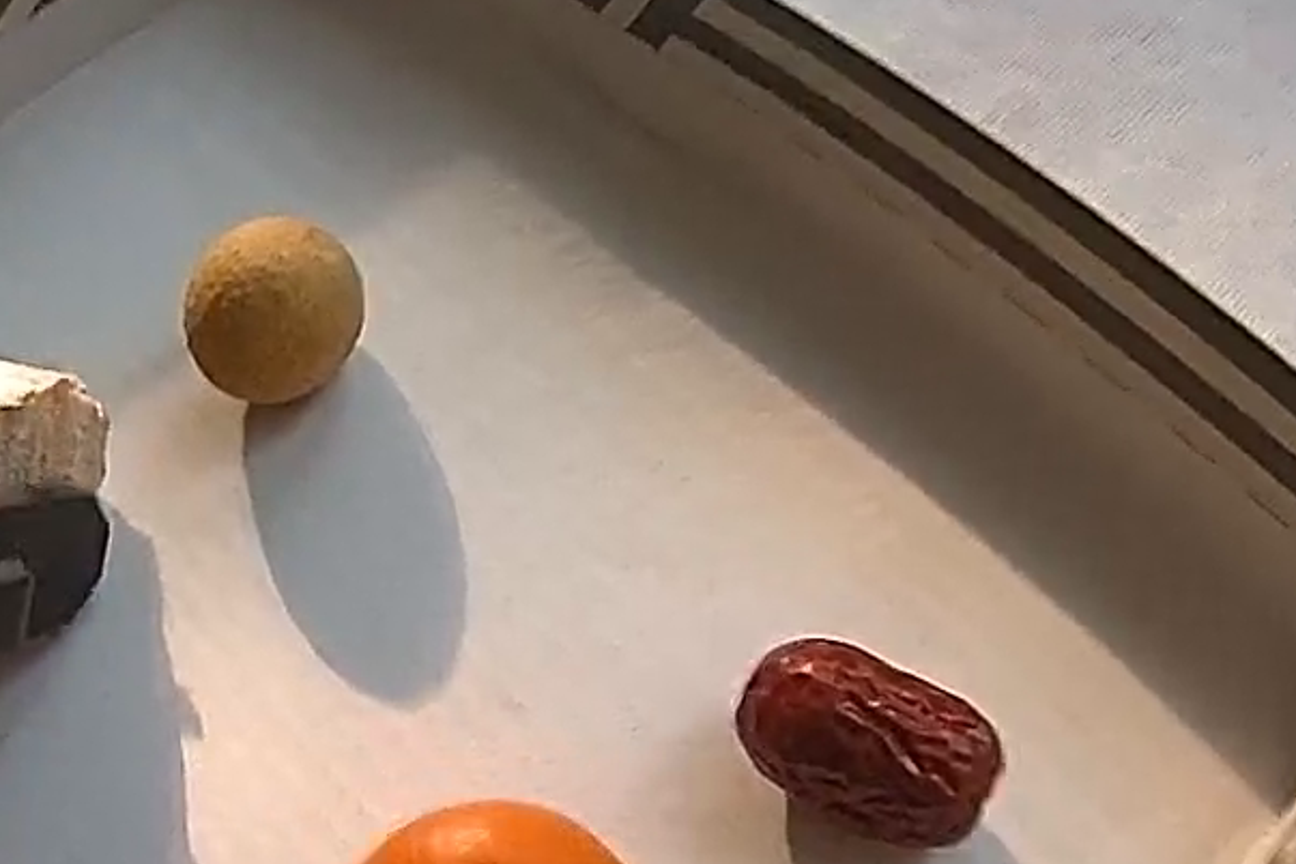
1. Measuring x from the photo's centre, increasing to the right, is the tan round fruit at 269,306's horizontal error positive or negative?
negative
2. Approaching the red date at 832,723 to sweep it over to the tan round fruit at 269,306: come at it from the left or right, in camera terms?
right
